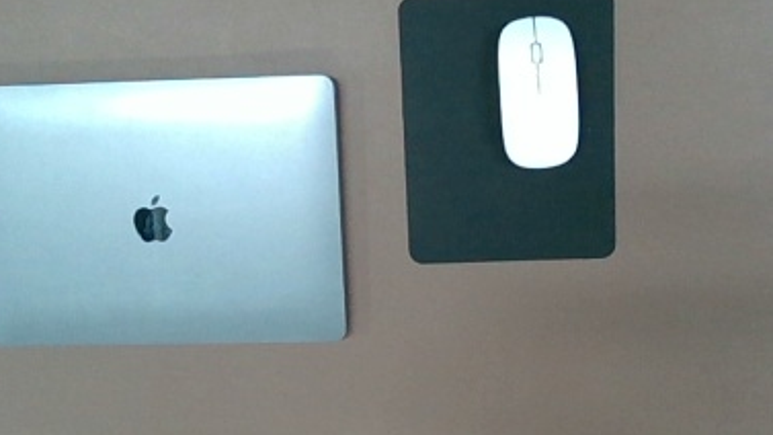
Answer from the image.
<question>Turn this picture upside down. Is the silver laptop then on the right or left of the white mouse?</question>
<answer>Right</answer>
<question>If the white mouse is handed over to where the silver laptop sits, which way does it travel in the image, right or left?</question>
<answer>Left</answer>
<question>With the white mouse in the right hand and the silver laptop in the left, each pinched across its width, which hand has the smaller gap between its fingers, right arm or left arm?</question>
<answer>Right arm</answer>
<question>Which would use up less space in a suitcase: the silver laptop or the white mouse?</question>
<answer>The white mouse</answer>
